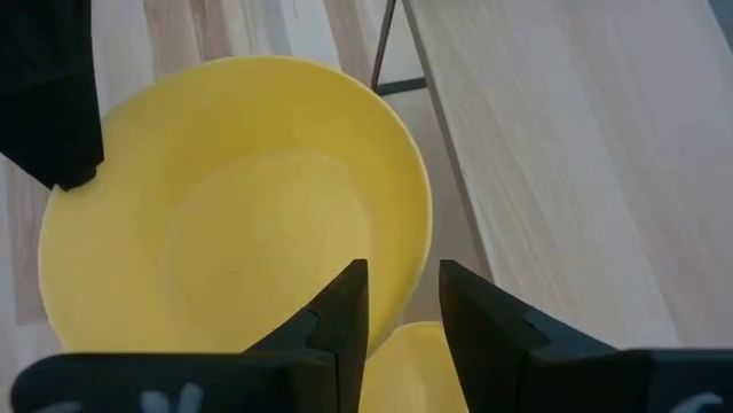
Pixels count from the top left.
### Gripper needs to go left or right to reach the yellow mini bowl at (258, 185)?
left

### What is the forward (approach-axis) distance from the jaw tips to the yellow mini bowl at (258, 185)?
5.5 centimeters

